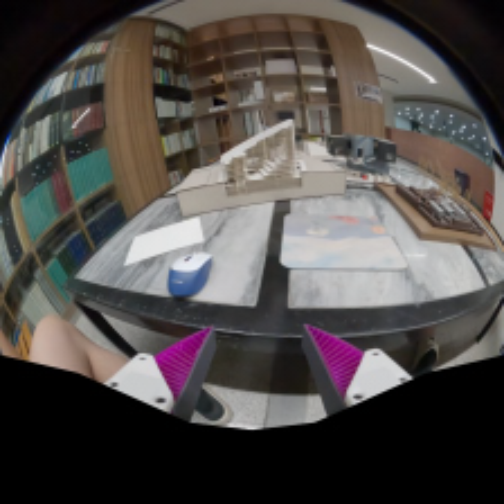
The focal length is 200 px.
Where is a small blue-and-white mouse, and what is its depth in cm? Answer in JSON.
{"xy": [192, 271], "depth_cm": 31.2}
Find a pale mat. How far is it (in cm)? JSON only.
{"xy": [343, 235], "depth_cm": 40.5}
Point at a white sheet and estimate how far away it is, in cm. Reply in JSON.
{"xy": [167, 241], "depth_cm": 46.3}
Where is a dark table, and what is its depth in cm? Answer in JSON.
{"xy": [338, 289], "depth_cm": 28.4}
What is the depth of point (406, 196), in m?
0.533
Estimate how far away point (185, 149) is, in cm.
232.8
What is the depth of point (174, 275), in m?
0.303
